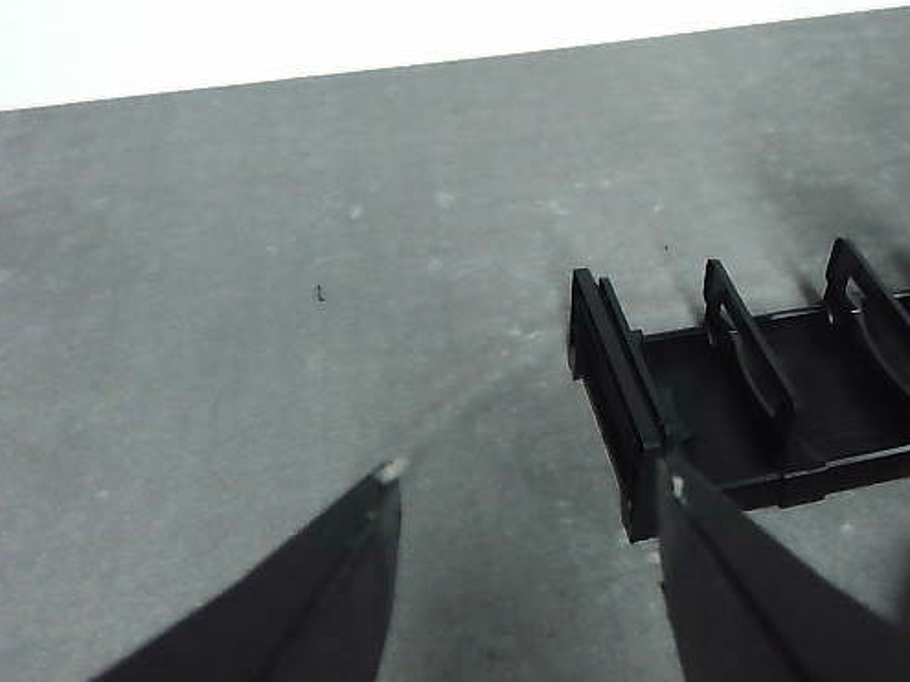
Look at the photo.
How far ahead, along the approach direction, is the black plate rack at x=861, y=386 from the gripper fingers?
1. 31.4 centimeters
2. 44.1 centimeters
1

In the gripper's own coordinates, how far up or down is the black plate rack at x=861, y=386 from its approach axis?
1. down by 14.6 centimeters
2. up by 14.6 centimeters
1

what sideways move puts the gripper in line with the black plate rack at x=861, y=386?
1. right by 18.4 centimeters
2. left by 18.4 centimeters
1

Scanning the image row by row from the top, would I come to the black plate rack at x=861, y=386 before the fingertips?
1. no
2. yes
2

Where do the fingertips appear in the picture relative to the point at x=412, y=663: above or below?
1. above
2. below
1

